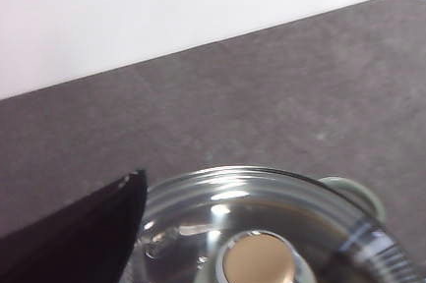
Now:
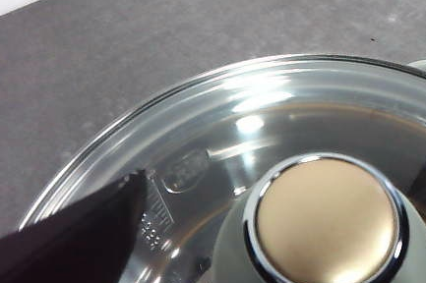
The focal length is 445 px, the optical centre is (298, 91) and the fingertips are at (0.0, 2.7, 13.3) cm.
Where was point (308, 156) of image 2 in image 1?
[254, 231]
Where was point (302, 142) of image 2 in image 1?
[246, 226]
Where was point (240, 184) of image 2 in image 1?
[202, 254]
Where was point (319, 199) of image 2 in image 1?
[258, 254]
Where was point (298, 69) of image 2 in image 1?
[250, 176]
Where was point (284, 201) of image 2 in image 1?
[240, 254]
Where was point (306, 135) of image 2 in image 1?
[252, 221]
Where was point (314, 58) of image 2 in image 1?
[260, 170]
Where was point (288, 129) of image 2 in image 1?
[240, 216]
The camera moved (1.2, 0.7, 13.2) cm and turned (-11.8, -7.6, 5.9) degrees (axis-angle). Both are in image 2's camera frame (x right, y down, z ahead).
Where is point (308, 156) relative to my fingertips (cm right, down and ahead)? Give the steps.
Same point in image 1: (254, 231)
Lens distortion: small
With the camera's turn undone = (254, 231) rotated by (11.8, 7.6, -5.9) degrees = (323, 136)
Parallax in y = 136 - 156 = -20 px
Pixels from centre = 136 - 91 = 45 px
Depth = (focal length · move down - pixels from centre · move ahead) / parallax = (445 · 0.7 - 45 · 13.2) / (-20) = (311.5 - 594) / (-20) = -282.5 / (-20) = 14.1 cm
Right of the camera = (x - centre x) · depth / focal length = (308 - 298) · 14.1 / 445 = 0.3 cm
Down from the camera = (y - centre y) · depth / focal length = (156 - 91) · 14.1 / 445 = 2.1 cm
From the fingertips = (right, down, depth) - fingertips = (0.3, 2.1, 14.1) - (0.0, 2.7, 13.3) = (0.3, -0.6, 0.8) cm
Is that point where the fingertips would close? maybe
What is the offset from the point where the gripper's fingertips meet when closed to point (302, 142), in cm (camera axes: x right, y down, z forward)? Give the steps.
Same point in image 1: (246, 226)
Lens distortion: small
With the camera's turn undone = (246, 226) rotated by (11.8, 7.6, -5.9) degrees = (315, 132)
Parallax in x = 315 - 302 = 13 px
Pixels from centre = 315 - 298 = 17 px
Depth = (focal length · move right - pixels from centre · move ahead) / parallax = (445 · 1.2 - 17 · 13.2) / 13 = (534 - 224.4) / 13 = 309.6 / 13 = 23.8 cm
Right of the camera = (x - centre x) · depth / focal length = (302 - 298) · 23.8 / 445 = 0.2 cm
Down from the camera = (y - centre y) · depth / focal length = (142 - 91) · 23.8 / 445 = 2.7 cm
From the fingertips = (right, down, depth) - fingertips = (0.2, 2.7, 23.8) - (0.0, 2.7, 13.3) = (0.2, 0.0, 10.5) cm
Is that point where the fingertips would close? no
